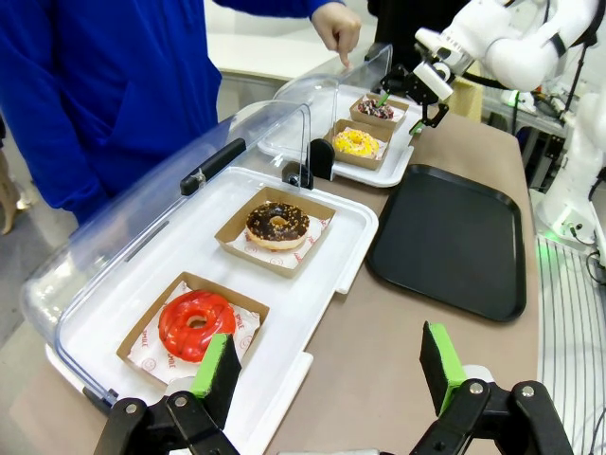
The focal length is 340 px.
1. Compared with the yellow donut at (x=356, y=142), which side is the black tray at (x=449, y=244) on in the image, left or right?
right
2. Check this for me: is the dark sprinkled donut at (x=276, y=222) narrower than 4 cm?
no
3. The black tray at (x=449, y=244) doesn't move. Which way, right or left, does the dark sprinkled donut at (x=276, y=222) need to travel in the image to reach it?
right
